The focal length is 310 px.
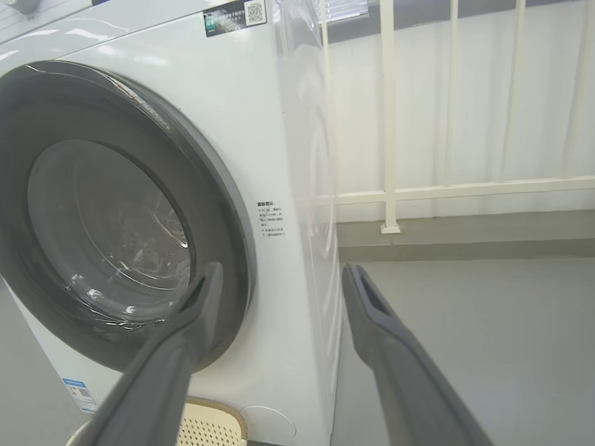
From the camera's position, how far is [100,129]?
0.352m

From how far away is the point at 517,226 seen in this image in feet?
3.882

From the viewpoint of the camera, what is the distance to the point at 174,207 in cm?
37.5

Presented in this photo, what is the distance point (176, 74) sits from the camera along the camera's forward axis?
0.335 m

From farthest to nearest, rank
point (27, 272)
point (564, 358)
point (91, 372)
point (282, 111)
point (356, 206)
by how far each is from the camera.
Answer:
point (356, 206)
point (564, 358)
point (91, 372)
point (27, 272)
point (282, 111)

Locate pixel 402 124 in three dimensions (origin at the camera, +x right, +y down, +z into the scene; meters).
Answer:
(0.394, -0.370, 1.215)

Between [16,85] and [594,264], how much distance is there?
1.501 meters

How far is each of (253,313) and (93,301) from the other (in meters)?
0.300

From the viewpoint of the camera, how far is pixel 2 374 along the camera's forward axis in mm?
823

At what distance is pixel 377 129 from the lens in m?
1.234

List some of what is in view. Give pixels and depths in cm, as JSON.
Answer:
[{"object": "white railing", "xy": [388, 124], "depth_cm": 118.6}]

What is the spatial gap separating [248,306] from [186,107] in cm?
25.8

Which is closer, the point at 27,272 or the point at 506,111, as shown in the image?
the point at 27,272

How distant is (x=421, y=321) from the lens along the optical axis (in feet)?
2.841

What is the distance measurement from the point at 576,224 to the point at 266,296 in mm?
1267

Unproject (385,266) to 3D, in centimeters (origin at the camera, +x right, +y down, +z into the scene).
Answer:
(33.5, 16.9, 119.2)

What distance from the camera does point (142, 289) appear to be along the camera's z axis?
49.6 cm

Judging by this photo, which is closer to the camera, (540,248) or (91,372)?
(91,372)
